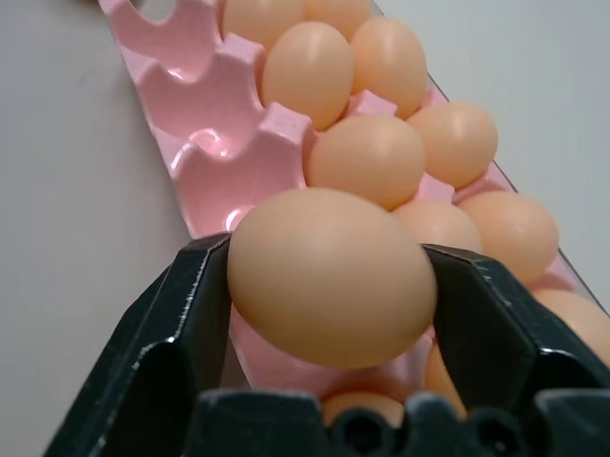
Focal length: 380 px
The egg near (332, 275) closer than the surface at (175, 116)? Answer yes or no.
Yes
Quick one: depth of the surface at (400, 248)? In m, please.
About 0.084m.
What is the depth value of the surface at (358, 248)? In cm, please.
It's roughly 8.0cm from the lens.
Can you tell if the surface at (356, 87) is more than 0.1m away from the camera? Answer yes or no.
Yes
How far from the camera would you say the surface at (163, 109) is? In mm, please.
Roughly 152mm from the viewpoint.
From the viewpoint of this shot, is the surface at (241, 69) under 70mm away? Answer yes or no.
No
